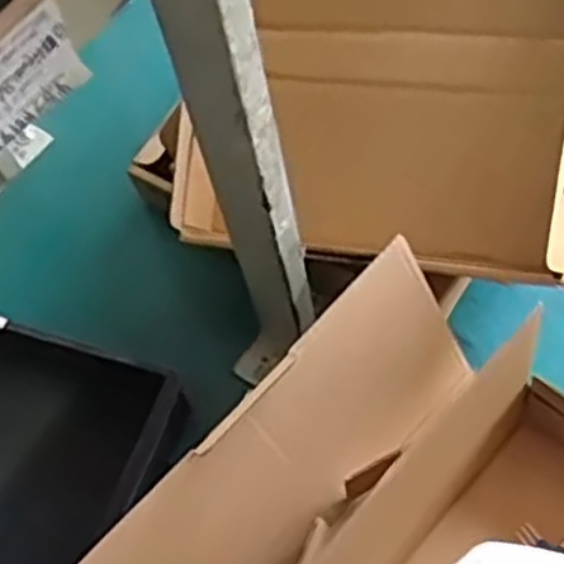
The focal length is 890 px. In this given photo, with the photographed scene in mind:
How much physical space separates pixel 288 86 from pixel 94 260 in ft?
0.94

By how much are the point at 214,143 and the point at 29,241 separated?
1.332 feet

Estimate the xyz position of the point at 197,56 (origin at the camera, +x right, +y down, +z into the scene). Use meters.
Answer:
(-0.044, -0.123, 0.516)

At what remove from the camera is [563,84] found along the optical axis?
0.68 meters

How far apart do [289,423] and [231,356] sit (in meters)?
0.27

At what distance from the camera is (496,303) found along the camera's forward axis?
0.81 metres

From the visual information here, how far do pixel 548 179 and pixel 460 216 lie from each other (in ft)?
0.28

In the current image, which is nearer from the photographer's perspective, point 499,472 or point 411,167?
point 499,472

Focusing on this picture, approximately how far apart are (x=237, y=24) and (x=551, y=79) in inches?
12.12

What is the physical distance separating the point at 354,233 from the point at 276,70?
155mm

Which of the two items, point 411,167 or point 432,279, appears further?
point 411,167

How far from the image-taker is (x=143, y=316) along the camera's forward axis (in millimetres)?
930

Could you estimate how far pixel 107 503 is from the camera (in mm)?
816

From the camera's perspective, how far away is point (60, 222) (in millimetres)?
937

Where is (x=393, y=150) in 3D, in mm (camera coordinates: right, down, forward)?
(97, -113, 771)

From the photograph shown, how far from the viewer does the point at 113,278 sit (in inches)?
36.97

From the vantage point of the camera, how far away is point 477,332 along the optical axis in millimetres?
810

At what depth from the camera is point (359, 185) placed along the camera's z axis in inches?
30.99

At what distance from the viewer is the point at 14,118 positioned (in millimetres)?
469

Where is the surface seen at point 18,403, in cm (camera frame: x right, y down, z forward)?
(-22.6, 10.9, 81.9)
